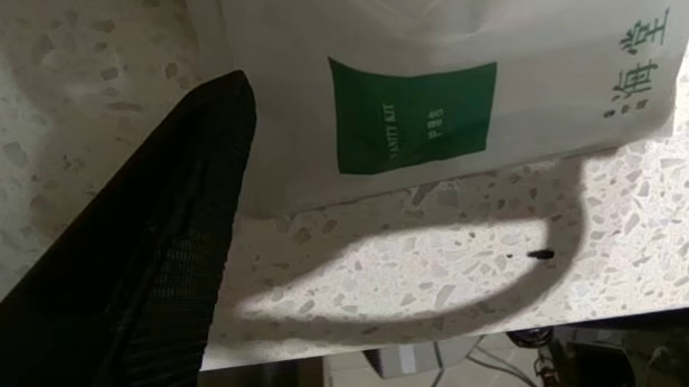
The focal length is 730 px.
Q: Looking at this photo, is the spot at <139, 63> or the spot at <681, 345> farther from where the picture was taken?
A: The spot at <681, 345> sits farther back.
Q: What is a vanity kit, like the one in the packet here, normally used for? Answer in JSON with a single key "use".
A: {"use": "personal grooming and hygiene"}
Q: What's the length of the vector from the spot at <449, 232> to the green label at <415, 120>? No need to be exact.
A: Approximately 4 cm.
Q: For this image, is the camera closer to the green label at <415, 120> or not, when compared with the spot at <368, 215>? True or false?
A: true
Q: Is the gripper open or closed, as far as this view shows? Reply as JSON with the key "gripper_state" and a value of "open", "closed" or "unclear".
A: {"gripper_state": "unclear"}
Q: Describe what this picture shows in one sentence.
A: A white packet with a green rectangle reading "VANITY KIT" and green Chinese characters lies on a pale speckled surface, with a dark gripper finger on the left and a curved shadow below the packet.
